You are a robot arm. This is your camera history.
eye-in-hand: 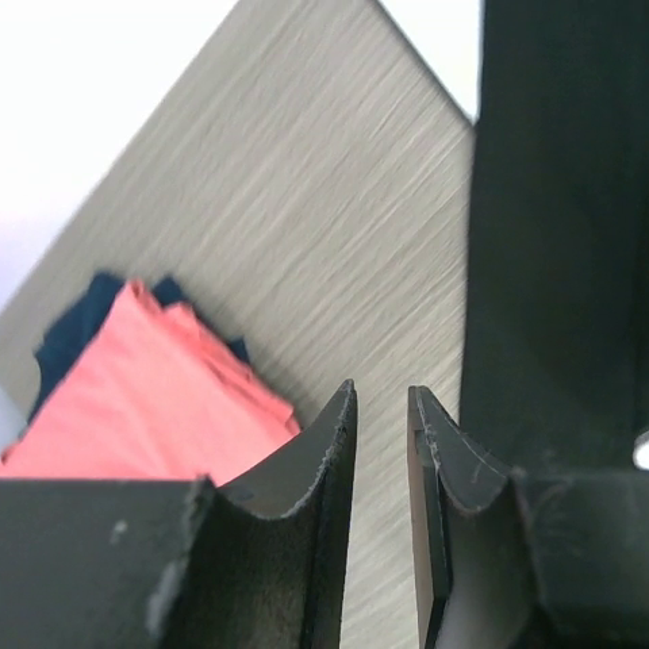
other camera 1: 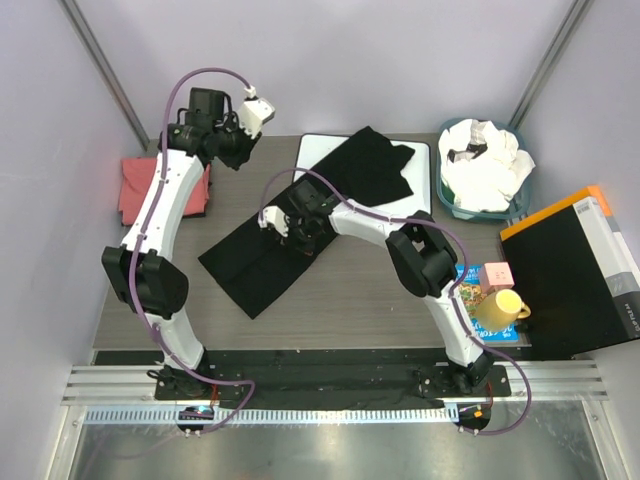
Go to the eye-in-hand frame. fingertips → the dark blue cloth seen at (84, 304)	41.3 cm
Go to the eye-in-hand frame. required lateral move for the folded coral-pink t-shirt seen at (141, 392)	Left
